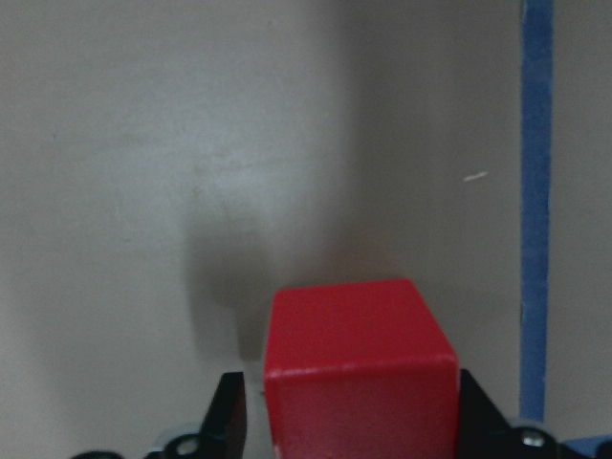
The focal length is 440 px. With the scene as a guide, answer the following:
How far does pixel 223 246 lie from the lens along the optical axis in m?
0.157

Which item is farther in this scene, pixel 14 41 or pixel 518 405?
pixel 518 405

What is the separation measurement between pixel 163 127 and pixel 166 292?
59 mm

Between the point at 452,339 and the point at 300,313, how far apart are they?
6.7 cm

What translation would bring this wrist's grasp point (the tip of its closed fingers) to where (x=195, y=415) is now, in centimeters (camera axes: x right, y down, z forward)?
(-5.8, 1.7, 1.9)

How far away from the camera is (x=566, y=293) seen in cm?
16.6

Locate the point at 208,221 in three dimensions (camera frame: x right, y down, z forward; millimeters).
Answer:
(-35, -3, 154)

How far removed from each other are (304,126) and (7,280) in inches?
4.73

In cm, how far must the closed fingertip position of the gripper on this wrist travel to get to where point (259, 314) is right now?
4.1

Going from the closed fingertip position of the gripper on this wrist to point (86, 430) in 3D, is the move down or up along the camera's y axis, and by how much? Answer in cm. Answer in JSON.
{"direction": "down", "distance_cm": 2.4}

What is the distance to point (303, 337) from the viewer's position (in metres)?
0.129

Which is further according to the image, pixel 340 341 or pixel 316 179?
pixel 316 179

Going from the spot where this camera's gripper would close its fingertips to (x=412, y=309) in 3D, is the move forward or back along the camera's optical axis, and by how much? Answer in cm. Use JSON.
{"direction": "back", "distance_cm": 2.2}

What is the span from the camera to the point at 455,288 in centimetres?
16.4

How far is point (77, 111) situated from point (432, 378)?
0.439 ft

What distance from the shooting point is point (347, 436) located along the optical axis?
0.394ft

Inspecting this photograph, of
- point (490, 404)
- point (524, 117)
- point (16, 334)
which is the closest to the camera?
point (490, 404)

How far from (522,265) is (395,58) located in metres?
0.087

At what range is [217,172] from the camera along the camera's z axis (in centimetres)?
14.9

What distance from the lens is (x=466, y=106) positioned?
0.144m

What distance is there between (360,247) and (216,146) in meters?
0.061

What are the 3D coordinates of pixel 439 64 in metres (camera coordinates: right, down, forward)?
(0.041, -0.052, 0.140)

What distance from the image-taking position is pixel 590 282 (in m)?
0.164

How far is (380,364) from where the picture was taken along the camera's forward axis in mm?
115

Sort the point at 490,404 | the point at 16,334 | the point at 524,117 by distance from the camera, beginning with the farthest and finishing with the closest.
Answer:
the point at 16,334 → the point at 524,117 → the point at 490,404

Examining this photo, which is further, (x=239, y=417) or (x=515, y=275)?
(x=515, y=275)

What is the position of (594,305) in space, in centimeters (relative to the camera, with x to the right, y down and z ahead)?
(10.8, 2.9, 16.8)
